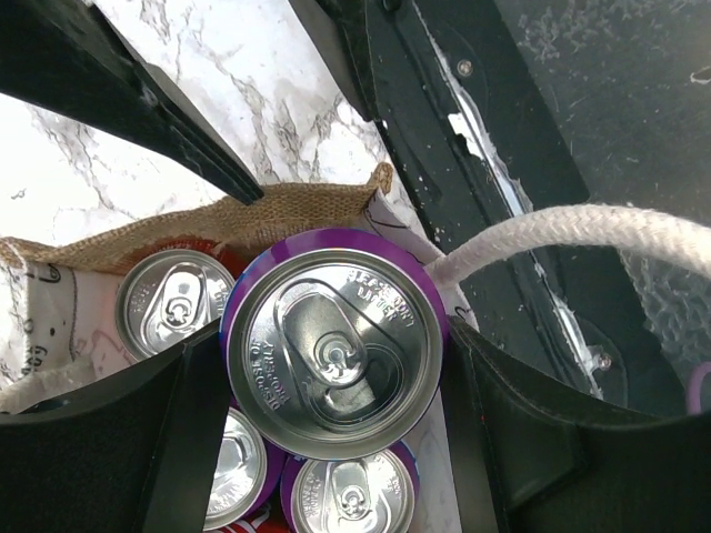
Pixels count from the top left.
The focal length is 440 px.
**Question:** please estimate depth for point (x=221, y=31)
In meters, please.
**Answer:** 0.315 m

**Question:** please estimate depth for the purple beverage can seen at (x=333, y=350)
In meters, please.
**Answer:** 0.109 m

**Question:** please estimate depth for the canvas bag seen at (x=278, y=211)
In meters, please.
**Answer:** 0.168 m

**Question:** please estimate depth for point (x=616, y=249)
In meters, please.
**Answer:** 0.325 m

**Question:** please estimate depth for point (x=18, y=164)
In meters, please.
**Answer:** 0.296 m

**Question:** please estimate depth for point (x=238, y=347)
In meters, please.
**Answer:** 0.109 m

